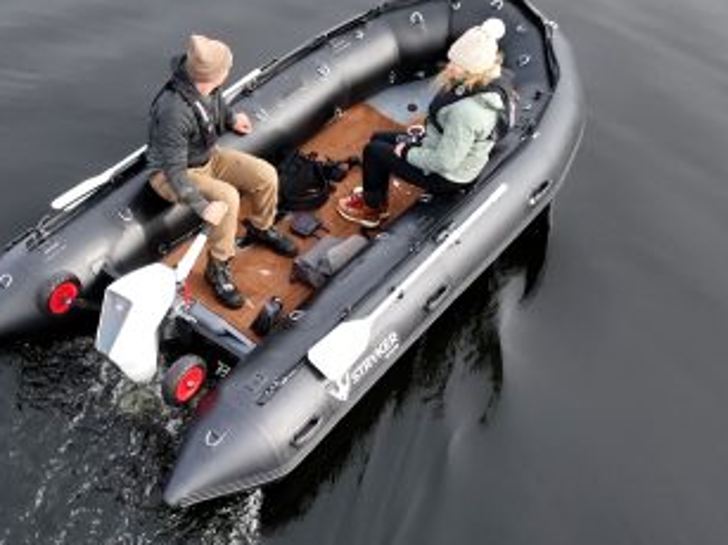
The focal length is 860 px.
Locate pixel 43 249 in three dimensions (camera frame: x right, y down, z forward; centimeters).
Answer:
(-222, -16, 570)

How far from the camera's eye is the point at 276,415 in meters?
5.13

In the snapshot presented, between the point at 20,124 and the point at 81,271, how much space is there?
3.32 metres

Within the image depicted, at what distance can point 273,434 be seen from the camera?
5093mm

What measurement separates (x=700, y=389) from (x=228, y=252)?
12.0ft

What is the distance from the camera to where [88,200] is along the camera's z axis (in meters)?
6.10

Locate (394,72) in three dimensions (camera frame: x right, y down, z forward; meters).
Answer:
(0.29, -1.97, 8.54)

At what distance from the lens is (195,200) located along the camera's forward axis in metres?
5.68

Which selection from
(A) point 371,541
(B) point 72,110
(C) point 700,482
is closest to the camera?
(A) point 371,541

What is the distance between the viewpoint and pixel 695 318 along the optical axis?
7468mm

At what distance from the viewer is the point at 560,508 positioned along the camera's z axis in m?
5.79

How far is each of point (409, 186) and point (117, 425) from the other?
336 centimetres

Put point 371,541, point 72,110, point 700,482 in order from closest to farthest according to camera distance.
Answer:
point 371,541 → point 700,482 → point 72,110

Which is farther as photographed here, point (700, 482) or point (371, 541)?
point (700, 482)

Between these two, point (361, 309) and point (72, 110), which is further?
point (72, 110)

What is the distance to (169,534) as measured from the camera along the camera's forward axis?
4.85 m

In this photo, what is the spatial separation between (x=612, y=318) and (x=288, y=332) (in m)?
3.06

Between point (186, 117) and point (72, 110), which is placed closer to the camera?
point (186, 117)

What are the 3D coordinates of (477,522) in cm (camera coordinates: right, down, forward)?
(69, 155, 553)

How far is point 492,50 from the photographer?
19.7ft

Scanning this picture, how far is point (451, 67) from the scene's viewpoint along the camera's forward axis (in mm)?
6066

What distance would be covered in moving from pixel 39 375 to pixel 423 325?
8.80 ft

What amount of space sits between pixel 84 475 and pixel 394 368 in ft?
7.92
